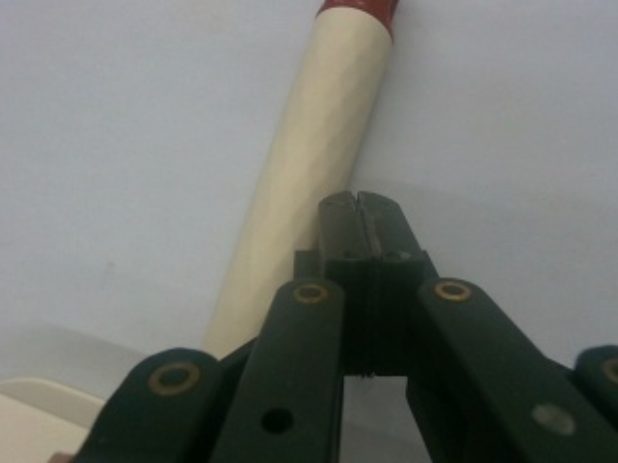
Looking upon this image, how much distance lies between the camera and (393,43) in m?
0.127

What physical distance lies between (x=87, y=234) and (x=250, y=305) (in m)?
0.070

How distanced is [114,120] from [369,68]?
0.287 feet

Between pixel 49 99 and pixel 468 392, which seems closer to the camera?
pixel 468 392

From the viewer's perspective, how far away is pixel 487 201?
0.115 metres

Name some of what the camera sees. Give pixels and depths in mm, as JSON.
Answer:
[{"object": "brush", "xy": [304, 184], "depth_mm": 104}]

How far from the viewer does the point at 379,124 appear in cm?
12.8

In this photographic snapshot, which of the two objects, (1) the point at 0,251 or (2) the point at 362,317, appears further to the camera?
(1) the point at 0,251

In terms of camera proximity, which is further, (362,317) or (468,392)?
(362,317)

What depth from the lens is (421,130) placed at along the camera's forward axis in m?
0.125

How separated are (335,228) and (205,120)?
2.92 inches

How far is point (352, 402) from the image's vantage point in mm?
106

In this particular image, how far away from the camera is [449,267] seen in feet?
0.367

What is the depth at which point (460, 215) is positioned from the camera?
0.115 meters

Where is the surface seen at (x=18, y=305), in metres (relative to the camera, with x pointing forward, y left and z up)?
(0.130, 0.088, -0.022)

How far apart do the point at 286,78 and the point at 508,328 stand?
0.353 feet

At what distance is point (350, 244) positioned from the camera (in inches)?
3.23

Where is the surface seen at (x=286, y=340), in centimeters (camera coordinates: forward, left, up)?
(6.2, 0.3, -1.6)
